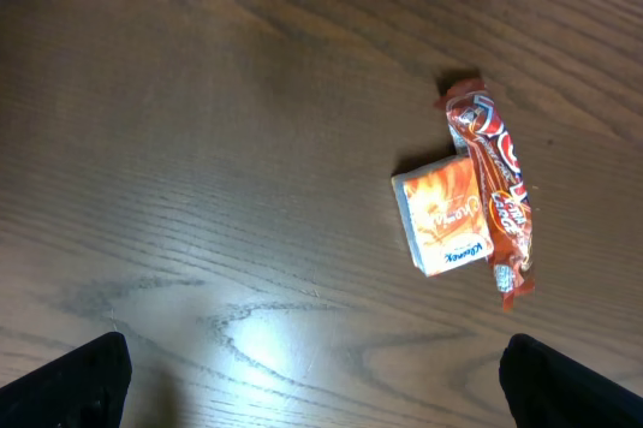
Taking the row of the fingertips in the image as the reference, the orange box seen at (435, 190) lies above it.
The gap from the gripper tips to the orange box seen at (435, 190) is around 19cm.
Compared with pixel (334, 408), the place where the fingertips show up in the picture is higher.
